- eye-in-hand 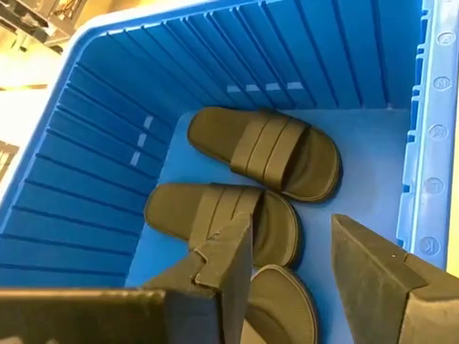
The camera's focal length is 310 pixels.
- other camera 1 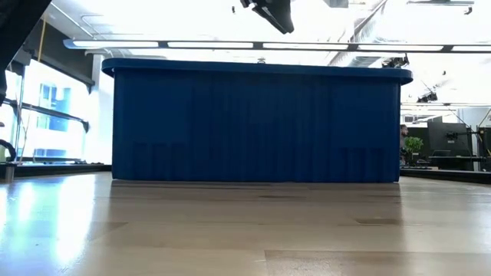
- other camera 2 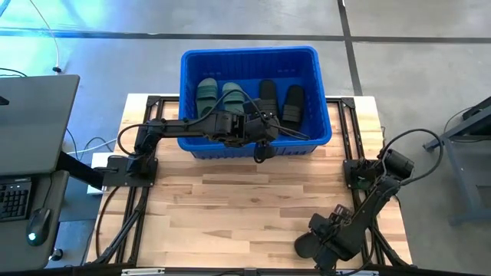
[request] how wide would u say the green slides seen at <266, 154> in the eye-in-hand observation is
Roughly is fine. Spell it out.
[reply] Ten centimetres.
